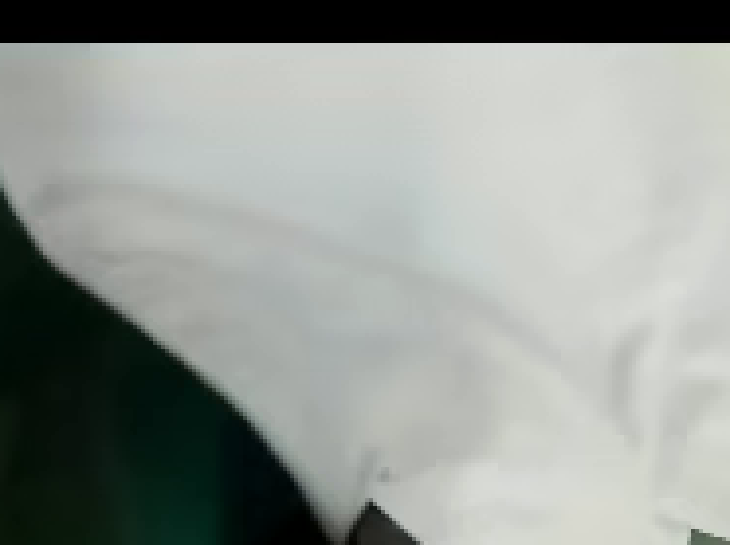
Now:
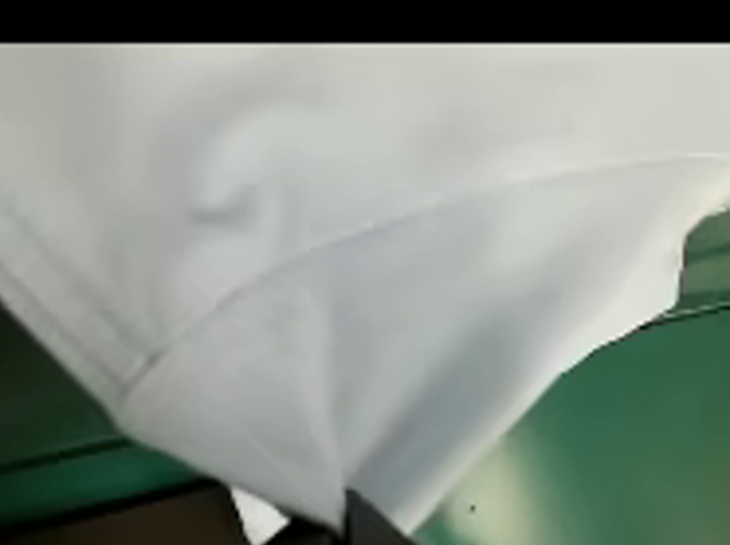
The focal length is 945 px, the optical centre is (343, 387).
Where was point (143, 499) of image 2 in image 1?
out of view
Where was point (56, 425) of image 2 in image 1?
out of view
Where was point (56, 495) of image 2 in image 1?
out of view
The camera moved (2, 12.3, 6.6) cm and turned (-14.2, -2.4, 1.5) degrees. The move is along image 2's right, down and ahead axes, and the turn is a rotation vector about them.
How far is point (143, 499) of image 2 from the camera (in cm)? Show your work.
Same point in image 1: out of view, so can't triangulate
Depth: about 28.8 cm
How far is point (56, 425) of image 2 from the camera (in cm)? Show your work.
Same point in image 1: out of view, so can't triangulate
Depth: about 26.4 cm
